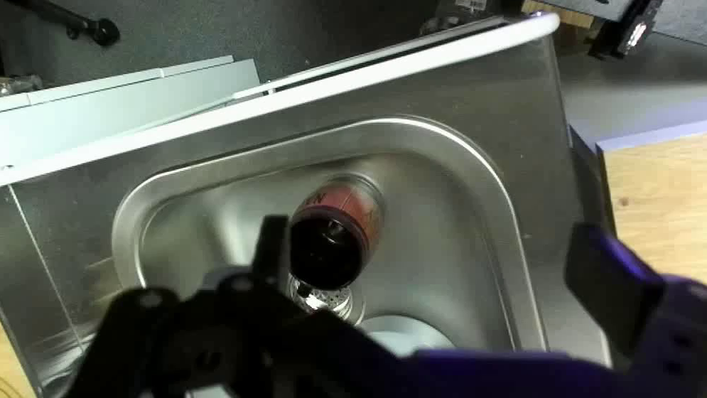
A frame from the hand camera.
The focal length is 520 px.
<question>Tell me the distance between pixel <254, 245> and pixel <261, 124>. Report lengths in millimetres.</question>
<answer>About 242 millimetres.</answer>
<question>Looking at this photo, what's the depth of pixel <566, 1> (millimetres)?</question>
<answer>About 484 millimetres.</answer>
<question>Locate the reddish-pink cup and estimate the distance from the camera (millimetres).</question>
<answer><358, 205>, 550 millimetres</answer>
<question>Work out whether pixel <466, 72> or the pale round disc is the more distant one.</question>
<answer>The pale round disc.</answer>
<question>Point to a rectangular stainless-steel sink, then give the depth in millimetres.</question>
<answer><444, 259>, 600 millimetres</answer>
